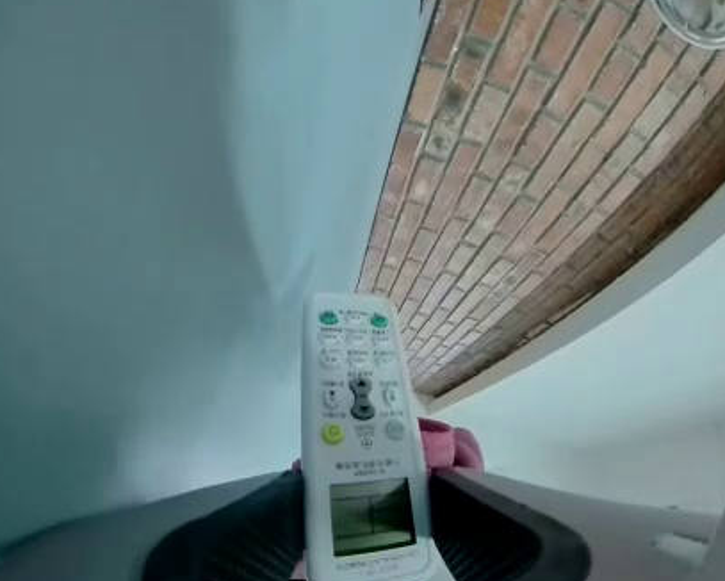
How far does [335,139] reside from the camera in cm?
18.1

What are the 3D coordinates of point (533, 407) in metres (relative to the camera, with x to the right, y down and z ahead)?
(0.835, 0.539, 1.083)

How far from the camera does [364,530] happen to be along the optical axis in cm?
6.5

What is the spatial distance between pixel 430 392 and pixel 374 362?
64.24 inches

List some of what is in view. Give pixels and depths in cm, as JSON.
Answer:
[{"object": "remote control", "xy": [364, 426], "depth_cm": 8.8}]

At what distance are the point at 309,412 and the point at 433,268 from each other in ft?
2.472

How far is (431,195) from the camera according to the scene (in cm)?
62.2

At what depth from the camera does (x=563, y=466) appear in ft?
5.202

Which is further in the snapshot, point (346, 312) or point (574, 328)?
point (574, 328)

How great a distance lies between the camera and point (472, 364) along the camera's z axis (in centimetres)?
116.3

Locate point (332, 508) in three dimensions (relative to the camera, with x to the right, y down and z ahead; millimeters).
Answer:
(-10, 70, 69)

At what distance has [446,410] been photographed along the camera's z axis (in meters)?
1.382

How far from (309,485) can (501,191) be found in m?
0.660

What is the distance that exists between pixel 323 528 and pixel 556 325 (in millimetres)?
949

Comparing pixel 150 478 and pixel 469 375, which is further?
pixel 469 375

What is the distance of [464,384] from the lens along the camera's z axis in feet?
4.121

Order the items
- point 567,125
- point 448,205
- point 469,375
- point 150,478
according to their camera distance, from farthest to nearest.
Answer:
1. point 469,375
2. point 448,205
3. point 567,125
4. point 150,478

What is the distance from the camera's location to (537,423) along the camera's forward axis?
4.094ft
